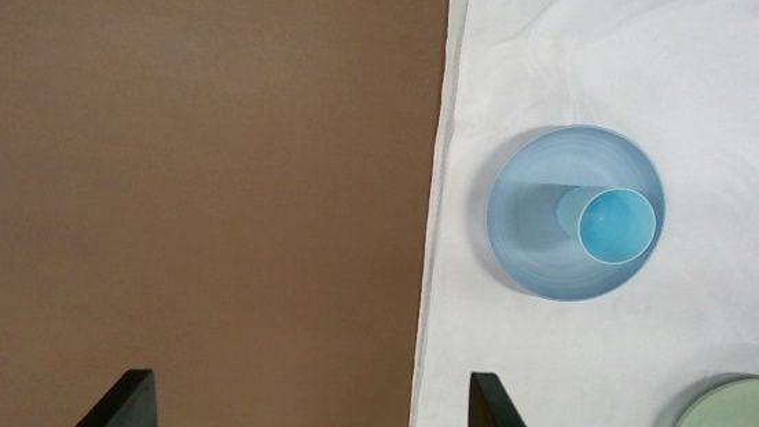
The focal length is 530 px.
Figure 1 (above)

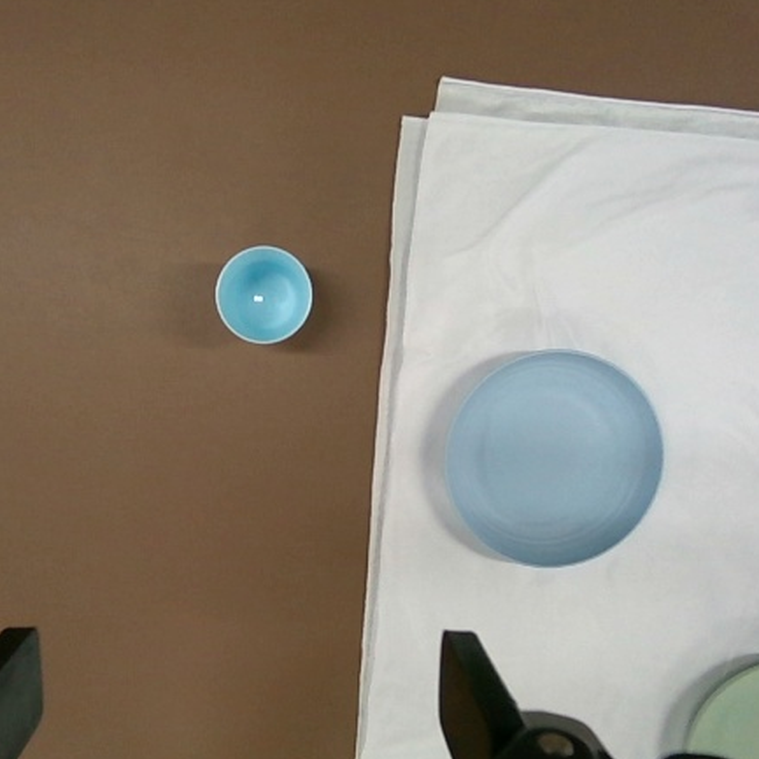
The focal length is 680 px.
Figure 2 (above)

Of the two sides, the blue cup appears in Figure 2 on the left.
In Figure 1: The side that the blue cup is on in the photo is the right.
